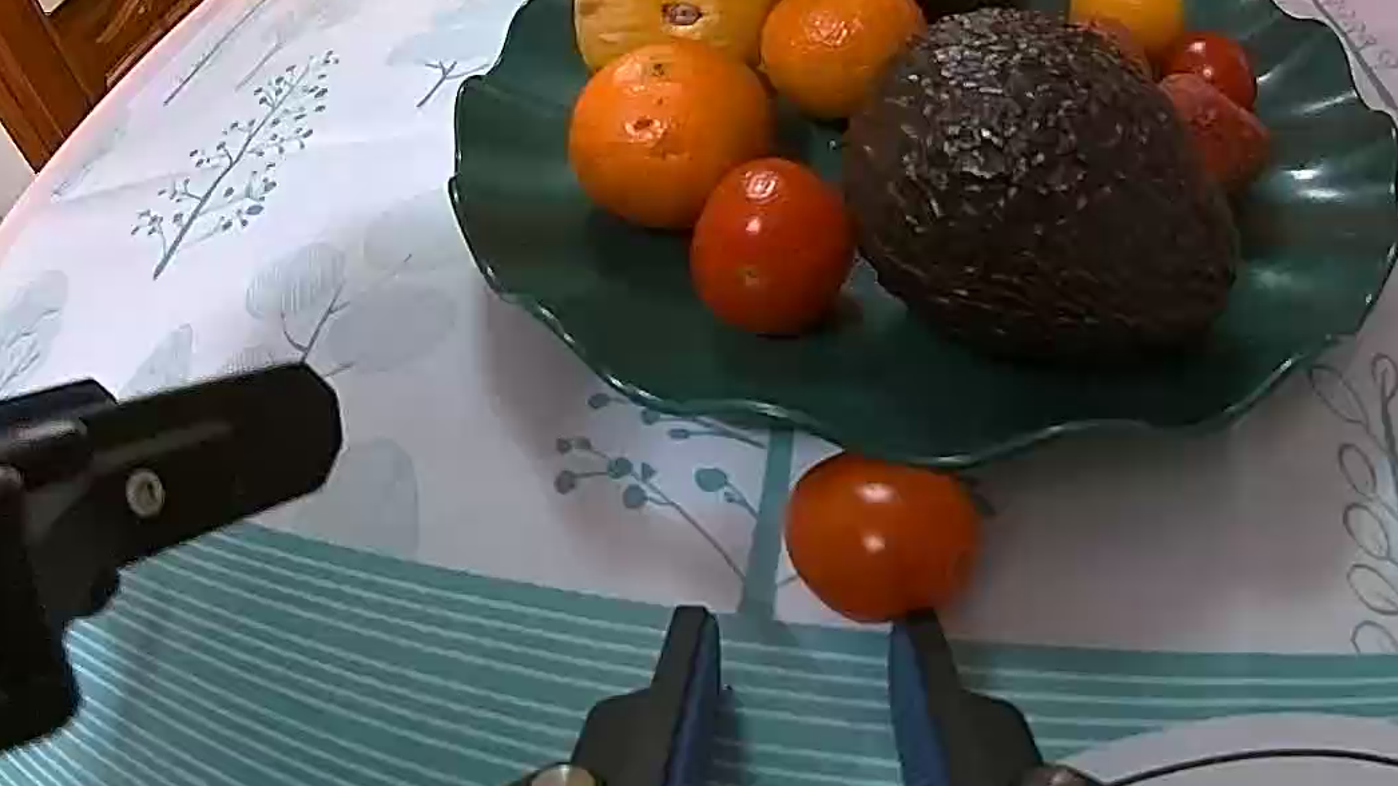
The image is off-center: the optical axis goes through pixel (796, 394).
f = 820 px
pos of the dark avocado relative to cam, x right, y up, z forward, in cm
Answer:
(3.5, 3.3, 11.7)
